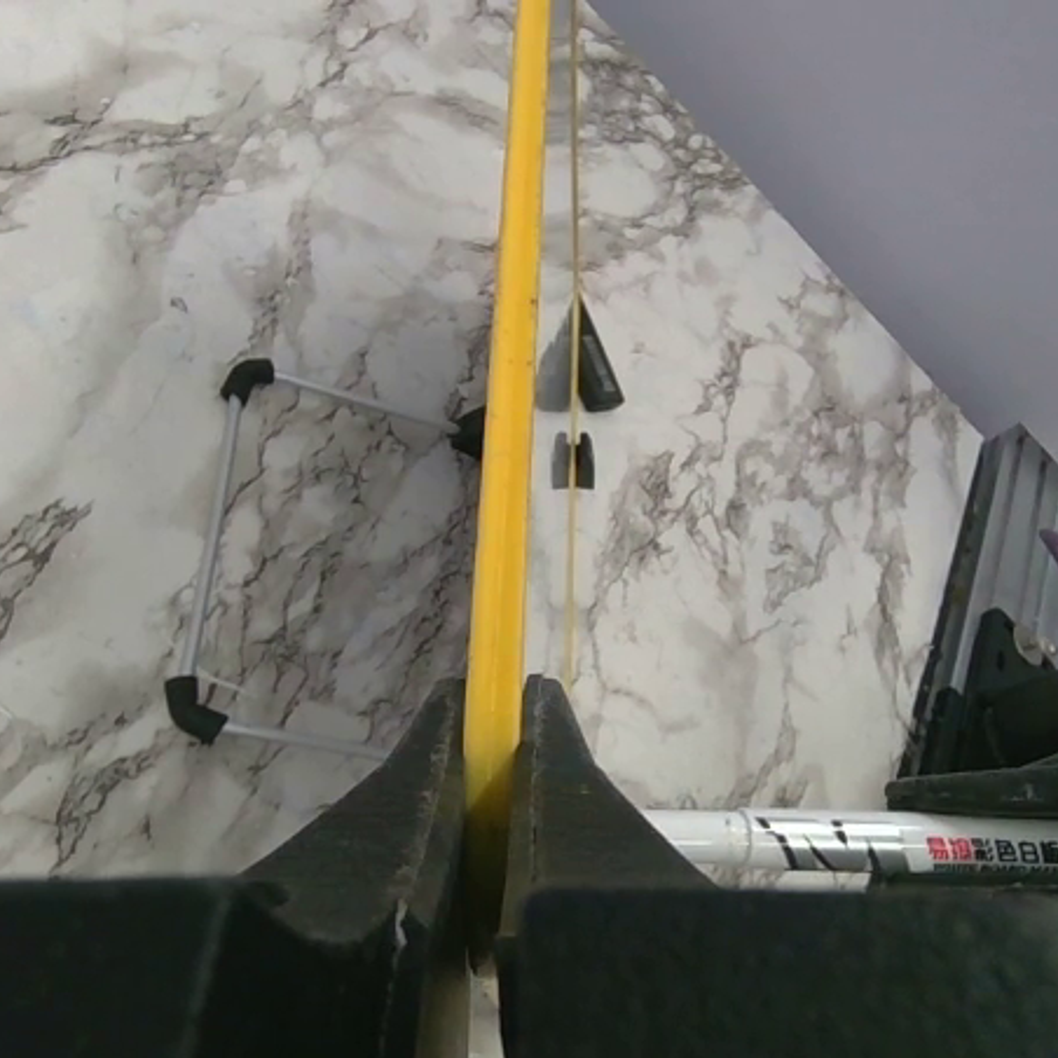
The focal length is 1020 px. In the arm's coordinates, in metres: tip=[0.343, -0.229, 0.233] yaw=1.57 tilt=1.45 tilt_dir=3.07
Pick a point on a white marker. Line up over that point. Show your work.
White marker: at (888, 843)
Going straight down, the gripper lands at: (136, 958)
Gap right in the image: about 0.065 m
Gap up in the image: about -0.014 m (measured in the arm's xy plane; from this camera angle, the point appears above the landing spot)
Image right, in the arm's axes = (cos(yaw), sin(yaw)) = (cos(1.57), sin(1.57)) = (0.001, 1.000)
Image up, in the arm's axes = (-sin(yaw), cos(yaw)) = (-1.000, 0.001)
Move = gap right * image right + gap up * image up = 0.065 * (0.001, 1.000) + (-0.014) * (-1.000, 0.001) = (0.014, 0.065) m
Goal = tip + move = (0.343, -0.229) + (0.014, 0.065) = (0.357, -0.164) m
Distance to move = sqrt(0.014^2 + 0.065^2) = 0.066 m
Lined up to begin with (within 0.02 m)? 0.066 >= 0.02, so no
